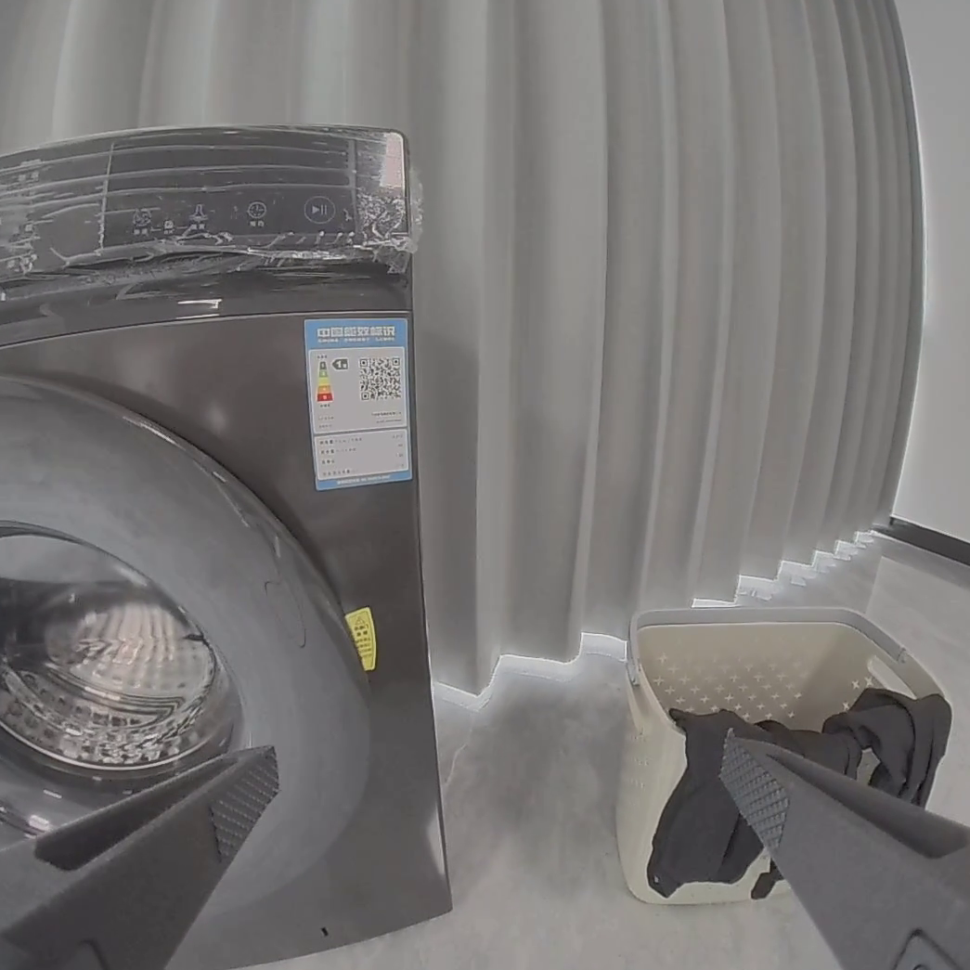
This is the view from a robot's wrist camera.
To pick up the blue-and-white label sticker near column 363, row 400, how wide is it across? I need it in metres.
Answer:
0.066 m
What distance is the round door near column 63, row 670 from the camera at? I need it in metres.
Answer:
0.346 m
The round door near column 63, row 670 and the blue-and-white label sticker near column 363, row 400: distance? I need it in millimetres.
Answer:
388 mm
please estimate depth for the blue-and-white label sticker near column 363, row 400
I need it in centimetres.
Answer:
30.3 cm
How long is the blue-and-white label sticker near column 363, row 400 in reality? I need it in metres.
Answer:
0.110 m
